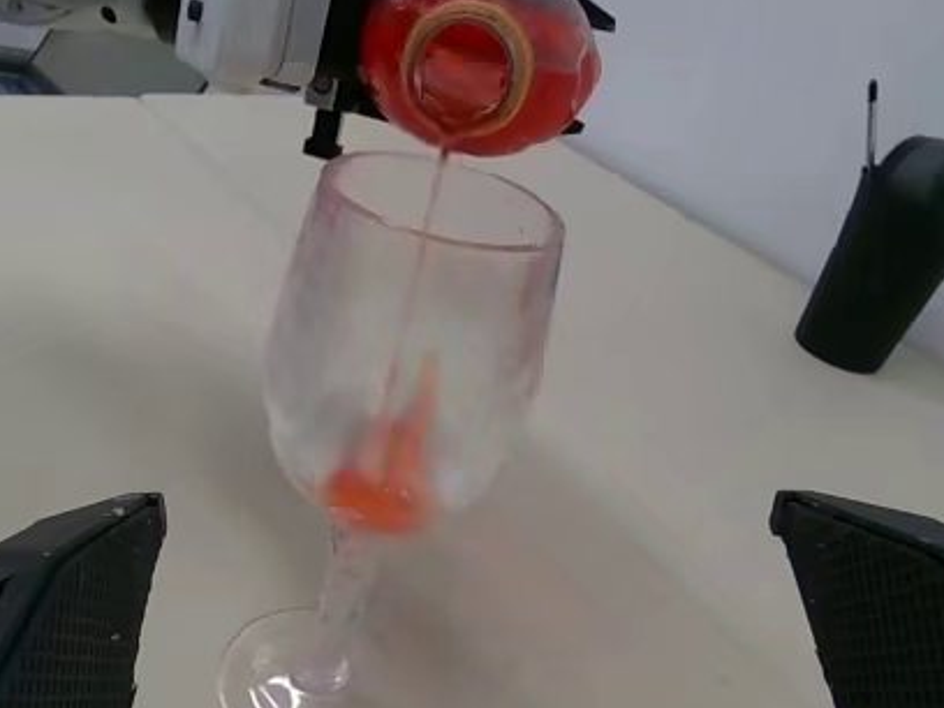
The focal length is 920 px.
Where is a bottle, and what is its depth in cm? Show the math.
Location: (477, 49)
Opposite edges: (362, 57), (598, 57)
Apparent size = 598 - 362 = 236 px
Real size ~ 6.6 cm
Depth = focal length * real size / apparent size = 920 * 6.6 / 236 = 25.7 cm
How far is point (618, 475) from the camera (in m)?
0.452
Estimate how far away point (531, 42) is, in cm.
23.7
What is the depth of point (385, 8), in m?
0.251
